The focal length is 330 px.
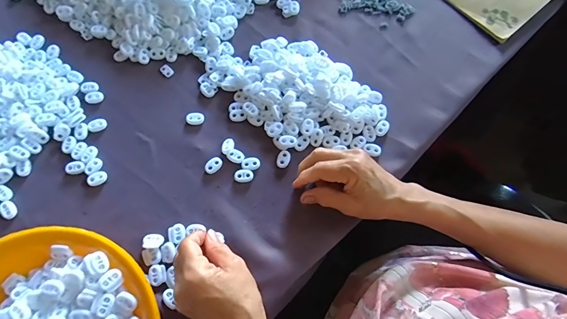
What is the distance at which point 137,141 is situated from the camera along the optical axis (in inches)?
16.67

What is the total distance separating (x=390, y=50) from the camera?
47.2 cm

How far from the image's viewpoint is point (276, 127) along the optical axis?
42.1cm

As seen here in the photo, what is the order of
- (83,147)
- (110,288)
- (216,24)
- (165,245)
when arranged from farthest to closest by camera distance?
(216,24)
(83,147)
(165,245)
(110,288)

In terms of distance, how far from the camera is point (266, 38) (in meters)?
0.479

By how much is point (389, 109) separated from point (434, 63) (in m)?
0.107

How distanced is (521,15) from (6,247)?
71.7 centimetres

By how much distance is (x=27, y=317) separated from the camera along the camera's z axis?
33.0 cm

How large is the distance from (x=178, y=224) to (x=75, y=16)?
1.141ft

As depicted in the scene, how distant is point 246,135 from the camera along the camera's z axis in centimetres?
42.5

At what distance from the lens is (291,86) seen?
1.433 feet

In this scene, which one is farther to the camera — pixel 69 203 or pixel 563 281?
pixel 69 203

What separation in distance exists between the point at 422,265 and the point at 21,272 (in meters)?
0.427

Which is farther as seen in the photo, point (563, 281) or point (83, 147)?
point (83, 147)

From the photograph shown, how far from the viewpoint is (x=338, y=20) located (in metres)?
0.495

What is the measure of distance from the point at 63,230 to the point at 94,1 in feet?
1.098

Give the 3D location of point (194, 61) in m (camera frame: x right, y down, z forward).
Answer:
(-0.125, -0.136, 0.465)

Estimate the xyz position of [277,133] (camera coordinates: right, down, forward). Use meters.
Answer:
(-0.008, -0.033, 0.420)

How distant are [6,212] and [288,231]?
1.083 ft

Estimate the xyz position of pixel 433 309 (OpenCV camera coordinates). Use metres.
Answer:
(0.136, 0.136, 0.303)

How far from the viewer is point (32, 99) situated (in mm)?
430

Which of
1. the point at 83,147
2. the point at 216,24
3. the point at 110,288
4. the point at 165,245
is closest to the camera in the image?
the point at 110,288

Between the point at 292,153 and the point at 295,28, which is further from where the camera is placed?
the point at 295,28
